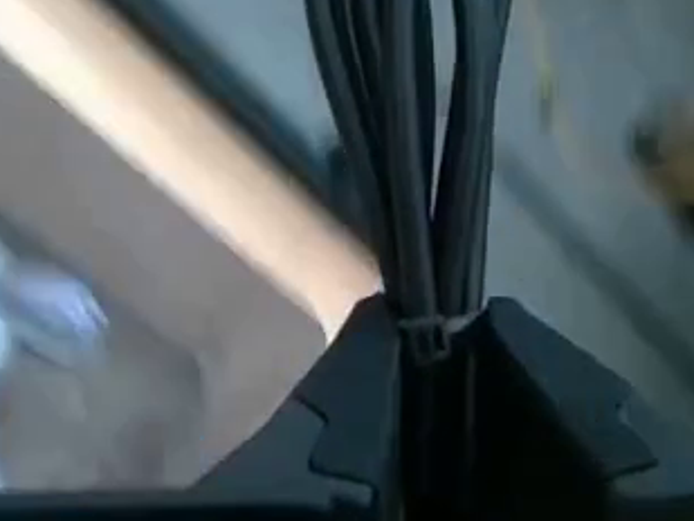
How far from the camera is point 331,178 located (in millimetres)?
450

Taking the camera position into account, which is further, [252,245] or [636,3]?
[636,3]

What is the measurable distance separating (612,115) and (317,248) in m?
2.29

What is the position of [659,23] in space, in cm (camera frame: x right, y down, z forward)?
(132.1, -100.2, 297.1)

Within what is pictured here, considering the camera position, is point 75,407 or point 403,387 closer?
point 403,387

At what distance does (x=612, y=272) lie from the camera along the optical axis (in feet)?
7.13

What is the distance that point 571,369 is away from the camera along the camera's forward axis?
82 mm

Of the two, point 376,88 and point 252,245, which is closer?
point 376,88

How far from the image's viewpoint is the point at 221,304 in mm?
374

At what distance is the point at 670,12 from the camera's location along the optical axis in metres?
3.08

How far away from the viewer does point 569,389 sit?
0.08 metres

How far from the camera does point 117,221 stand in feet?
1.16

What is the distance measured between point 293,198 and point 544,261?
1.65 metres

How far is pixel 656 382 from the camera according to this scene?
217.1 cm

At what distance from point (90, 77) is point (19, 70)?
3.5cm

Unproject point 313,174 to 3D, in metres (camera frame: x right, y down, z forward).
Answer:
(-0.020, -0.052, 0.440)

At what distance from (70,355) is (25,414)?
2.9 cm
